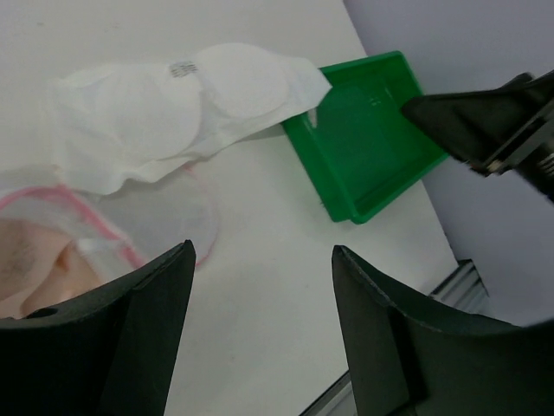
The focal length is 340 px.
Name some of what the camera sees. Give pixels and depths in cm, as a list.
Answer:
- white bra (173,104): 43.8 cm
- pink-beige bra (22,261): 26.3 cm

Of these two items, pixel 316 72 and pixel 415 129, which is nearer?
pixel 316 72

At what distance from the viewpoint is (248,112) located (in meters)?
0.472

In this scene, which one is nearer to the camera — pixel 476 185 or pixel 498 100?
pixel 498 100

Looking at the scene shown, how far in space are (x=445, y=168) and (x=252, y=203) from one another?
0.491 metres

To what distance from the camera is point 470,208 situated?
28.65 inches

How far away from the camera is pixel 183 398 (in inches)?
14.37

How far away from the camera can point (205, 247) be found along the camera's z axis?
423mm

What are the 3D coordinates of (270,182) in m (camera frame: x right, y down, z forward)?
(-0.008, -0.041, 0.505)

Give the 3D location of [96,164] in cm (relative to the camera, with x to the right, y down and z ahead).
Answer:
(-18.9, -4.8, 35.5)

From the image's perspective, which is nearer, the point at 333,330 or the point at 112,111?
the point at 112,111

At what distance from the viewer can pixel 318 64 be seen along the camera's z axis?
0.640 m

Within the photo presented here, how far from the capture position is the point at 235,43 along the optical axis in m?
0.495

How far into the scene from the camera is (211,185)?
451 mm

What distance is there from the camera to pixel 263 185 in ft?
1.629

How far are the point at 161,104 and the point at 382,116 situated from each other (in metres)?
0.467

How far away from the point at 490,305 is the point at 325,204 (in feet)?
1.677

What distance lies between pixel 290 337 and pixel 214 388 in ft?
0.393
